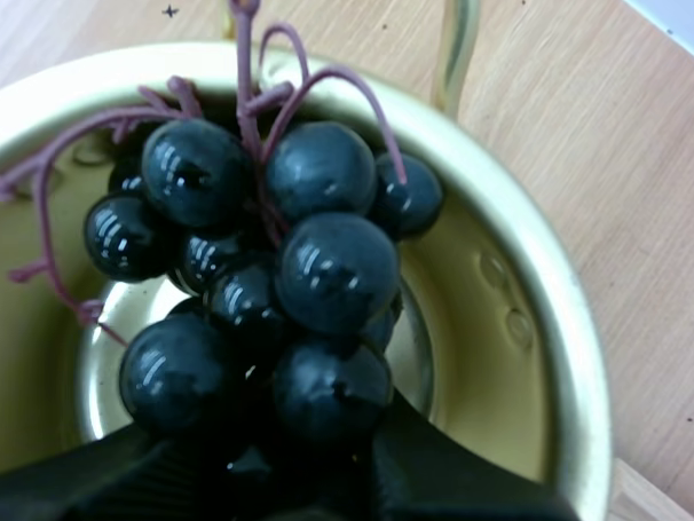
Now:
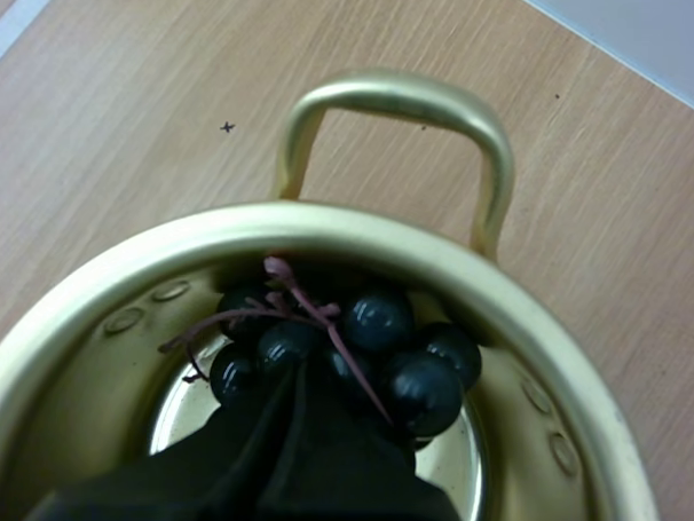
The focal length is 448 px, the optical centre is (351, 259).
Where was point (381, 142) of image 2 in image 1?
[340, 38]
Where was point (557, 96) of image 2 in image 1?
[523, 2]
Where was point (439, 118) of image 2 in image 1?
moved
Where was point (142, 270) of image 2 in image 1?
[58, 112]
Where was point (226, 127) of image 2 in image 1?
[169, 11]
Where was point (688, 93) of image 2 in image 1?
[651, 7]
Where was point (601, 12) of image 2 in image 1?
out of view
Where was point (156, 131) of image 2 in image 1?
[87, 9]
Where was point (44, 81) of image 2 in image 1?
out of view
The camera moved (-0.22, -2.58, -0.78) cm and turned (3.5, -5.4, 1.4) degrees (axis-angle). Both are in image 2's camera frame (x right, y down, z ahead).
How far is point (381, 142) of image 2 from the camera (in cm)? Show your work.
Match in image 1: (340, 38)
Lens distortion: small
Without the rotation = (340, 38) rotated by (-3.5, 5.4, -1.4) degrees = (377, 71)
Disparity in y = 71 - 142 = -71 px
Pixels from centre = 71 - 259 = -188 px
Depth = (focal length × move down - pixels from centre × move ahead) / disparity = (448 × (-2.58) - (-188) × (-0.78)) / (-71) = (-1155.84 - 146.64) / (-71) = -1302.48 / (-71) = 18.3 cm
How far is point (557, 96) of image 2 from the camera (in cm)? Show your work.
Match in image 1: (523, 2)
Lens distortion: small
Without the rotation = (523, 2) rotated by (-3.5, 5.4, -1.4) degrees = (560, 23)
Disparity in y = 23 - 96 = -73 px
Pixels from centre = 23 - 259 = -236 px
Depth = (focal length × move down - pixels from centre × move ahead) / disparity = (448 × (-2.58) - (-236) × (-0.78)) / (-73) = (-1155.84 - 184.08) / (-73) = -1339.92 / (-73) = 18.4 cm
